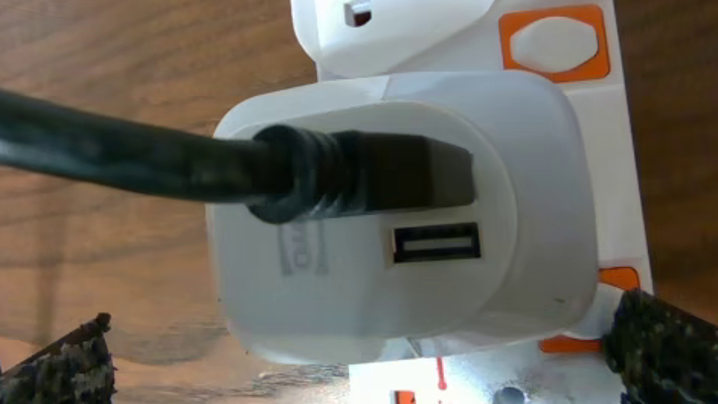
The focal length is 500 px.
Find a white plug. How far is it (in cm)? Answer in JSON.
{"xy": [432, 282], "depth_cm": 7.5}
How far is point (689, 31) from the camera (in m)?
0.113
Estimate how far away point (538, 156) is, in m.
0.072
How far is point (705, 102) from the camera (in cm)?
11.2
